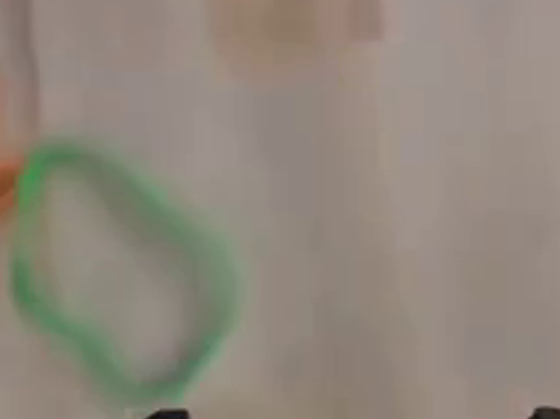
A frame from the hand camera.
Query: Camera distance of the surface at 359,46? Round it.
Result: I'd estimate 22cm.
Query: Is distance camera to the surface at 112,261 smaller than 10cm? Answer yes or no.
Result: no
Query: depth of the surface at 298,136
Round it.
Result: The depth is 22cm.
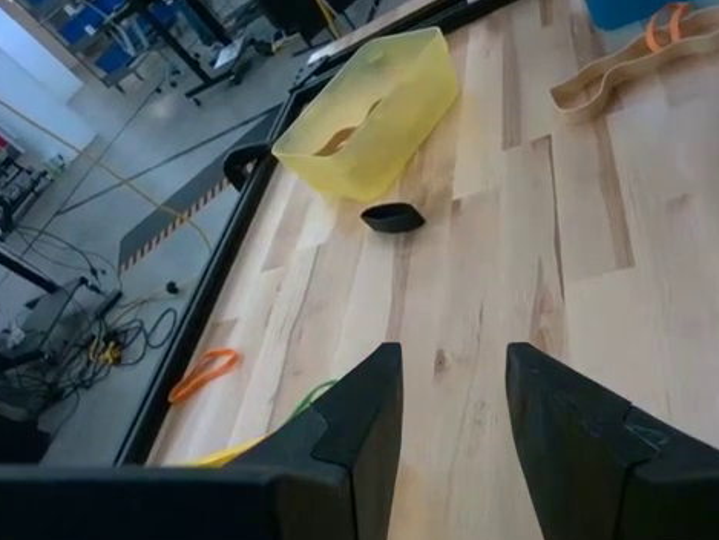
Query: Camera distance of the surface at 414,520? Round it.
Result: I'd estimate 27cm.
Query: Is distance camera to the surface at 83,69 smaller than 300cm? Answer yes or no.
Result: no
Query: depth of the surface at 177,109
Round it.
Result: The depth is 500cm.
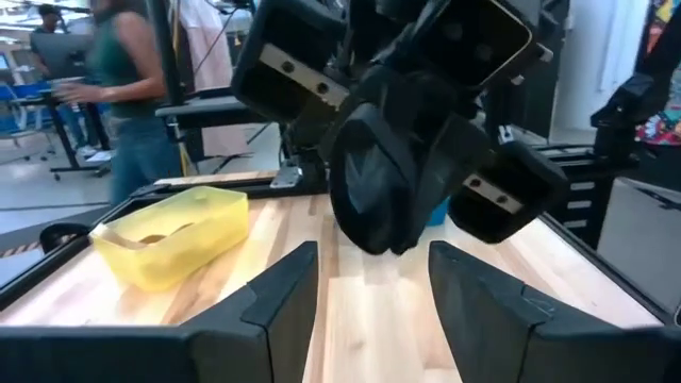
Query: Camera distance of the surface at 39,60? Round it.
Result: I'd estimate 361cm.
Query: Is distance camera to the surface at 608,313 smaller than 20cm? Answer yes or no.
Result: no
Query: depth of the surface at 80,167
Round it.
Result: The depth is 403cm.
